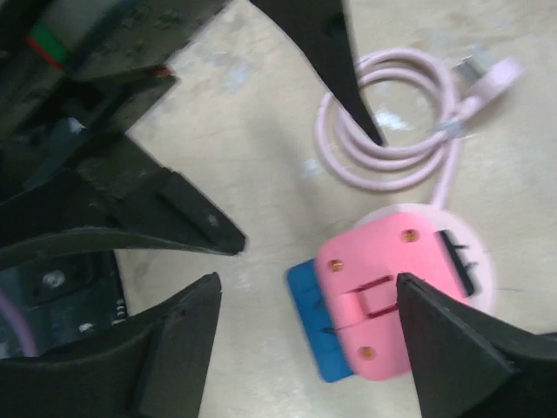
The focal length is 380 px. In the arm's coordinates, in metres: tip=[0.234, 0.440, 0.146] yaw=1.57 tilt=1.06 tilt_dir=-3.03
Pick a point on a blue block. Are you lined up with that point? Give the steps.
Blue block: at (302, 282)
Where the gripper would land if lowered straight down: (320, 284)
Offset right in the image ≈ -0.012 m
Offset up in the image ≈ 0.002 m
Image right, in the arm's axes = (cos(yaw), sin(yaw)) = (cos(1.57), sin(1.57)) = (0.001, 1.000)
Image up, in the arm's axes = (-sin(yaw), cos(yaw)) = (-1.000, 0.001)
Move = offset right × image right + offset up × image up = -0.012 × (0.001, 1.000) + 0.002 × (-1.000, 0.001) = (-0.002, -0.012) m
Target = tip + move = (0.234, 0.440) + (-0.002, -0.012) = (0.232, 0.428) m
Distance to move = √((-0.002)² + (-0.012)²) = 0.012 m
Lined up (within 0.02 m)? 0.012 < 0.02, so yes
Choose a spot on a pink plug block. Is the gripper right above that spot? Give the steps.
Pink plug block: at (389, 247)
Where the gripper would land if lowered straight down: (320, 284)
Offset right in the image ≈ 0.031 m
Offset up in the image ≈ 0.015 m
Image right, in the arm's axes = (cos(yaw), sin(yaw)) = (cos(1.57), sin(1.57)) = (0.001, 1.000)
Image up, in the arm's axes = (-sin(yaw), cos(yaw)) = (-1.000, 0.001)
Move = offset right × image right + offset up × image up = 0.031 × (0.001, 1.000) + 0.015 × (-1.000, 0.001) = (-0.015, 0.031) m
Target = tip + move = (0.234, 0.440) + (-0.015, 0.031) = (0.219, 0.471) m
Distance to move = √((-0.015)² + 0.031²) = 0.034 m
Lined up (within 0.02 m)? 0.034 ≥ 0.02, so no
